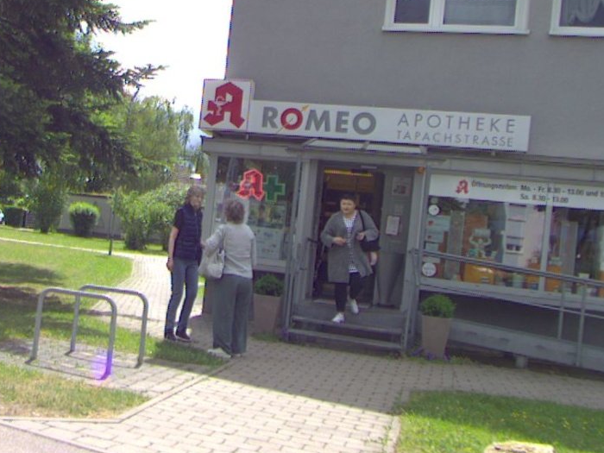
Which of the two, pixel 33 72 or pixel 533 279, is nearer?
pixel 33 72

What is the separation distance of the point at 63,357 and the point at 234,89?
6.79 meters

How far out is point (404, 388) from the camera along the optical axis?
29.3ft

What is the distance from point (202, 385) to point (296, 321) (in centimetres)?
440

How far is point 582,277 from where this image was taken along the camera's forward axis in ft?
44.7

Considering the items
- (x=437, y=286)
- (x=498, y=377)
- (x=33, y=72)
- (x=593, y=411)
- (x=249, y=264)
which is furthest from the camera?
(x=437, y=286)

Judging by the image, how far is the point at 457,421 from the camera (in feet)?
24.3

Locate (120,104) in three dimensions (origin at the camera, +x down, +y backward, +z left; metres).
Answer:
(-1.84, -13.10, 2.83)

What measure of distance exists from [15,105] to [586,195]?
8.16 meters

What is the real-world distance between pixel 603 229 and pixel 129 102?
7590mm

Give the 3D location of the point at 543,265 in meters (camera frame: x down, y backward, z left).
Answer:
(0.53, -13.38, -3.32)

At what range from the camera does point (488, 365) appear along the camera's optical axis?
1170 cm

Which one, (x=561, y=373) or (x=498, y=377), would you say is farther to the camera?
(x=561, y=373)

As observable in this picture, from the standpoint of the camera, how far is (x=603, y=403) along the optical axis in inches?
390

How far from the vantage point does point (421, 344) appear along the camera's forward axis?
11902 mm

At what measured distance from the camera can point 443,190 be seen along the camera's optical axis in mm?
13539

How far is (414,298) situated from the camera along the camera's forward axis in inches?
452

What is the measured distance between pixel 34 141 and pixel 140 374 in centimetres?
444

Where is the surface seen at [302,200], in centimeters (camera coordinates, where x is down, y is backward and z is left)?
(-40, -1369, 4)

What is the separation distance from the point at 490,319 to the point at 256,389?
672 cm

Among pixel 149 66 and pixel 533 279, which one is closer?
pixel 149 66

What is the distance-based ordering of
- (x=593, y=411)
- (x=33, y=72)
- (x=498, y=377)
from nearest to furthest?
(x=593, y=411) → (x=498, y=377) → (x=33, y=72)

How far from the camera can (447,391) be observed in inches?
361
